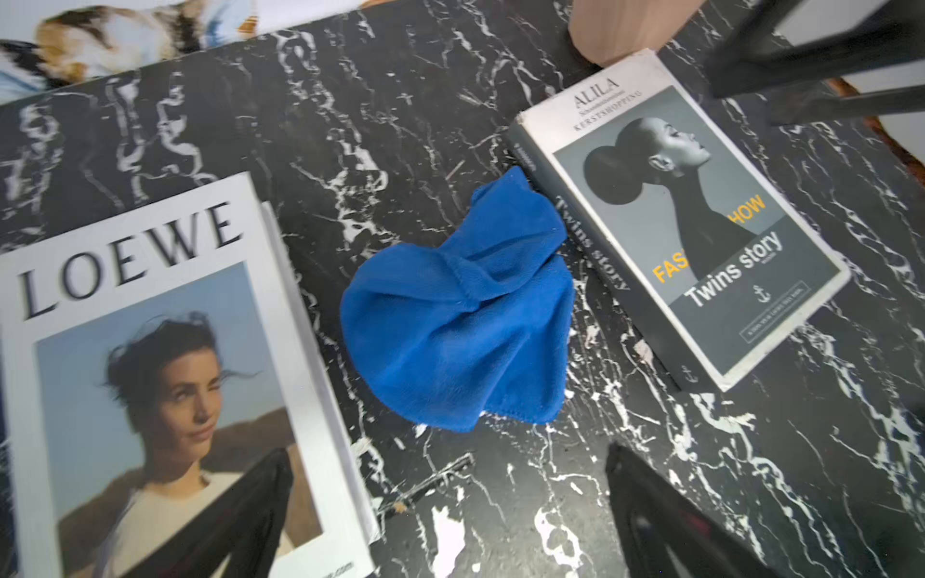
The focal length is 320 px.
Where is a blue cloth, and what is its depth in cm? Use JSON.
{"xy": [460, 321], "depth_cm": 24.2}
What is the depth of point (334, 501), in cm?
19.3
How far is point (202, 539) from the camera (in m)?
0.06
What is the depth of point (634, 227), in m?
0.27
